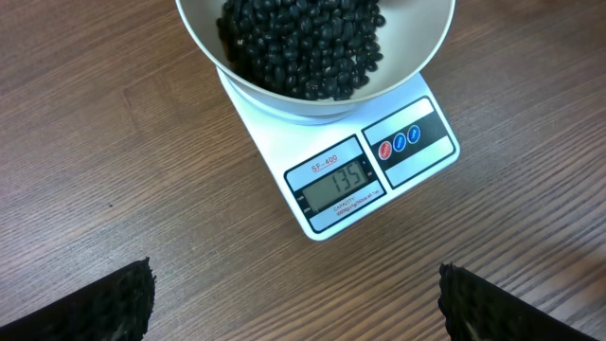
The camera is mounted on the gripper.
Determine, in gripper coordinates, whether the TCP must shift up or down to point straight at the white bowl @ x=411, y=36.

up

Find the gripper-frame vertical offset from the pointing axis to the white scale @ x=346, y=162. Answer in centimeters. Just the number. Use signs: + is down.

+3.0

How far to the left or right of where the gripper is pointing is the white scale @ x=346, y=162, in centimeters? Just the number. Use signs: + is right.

+3.4

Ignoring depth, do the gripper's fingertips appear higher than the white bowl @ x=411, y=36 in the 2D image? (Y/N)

N.

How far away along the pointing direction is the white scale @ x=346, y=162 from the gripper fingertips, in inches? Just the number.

6.1

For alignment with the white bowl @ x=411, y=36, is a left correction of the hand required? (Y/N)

N.

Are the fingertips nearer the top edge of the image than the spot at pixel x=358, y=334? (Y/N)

Y.

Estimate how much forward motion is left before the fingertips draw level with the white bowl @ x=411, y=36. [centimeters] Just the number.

16.4

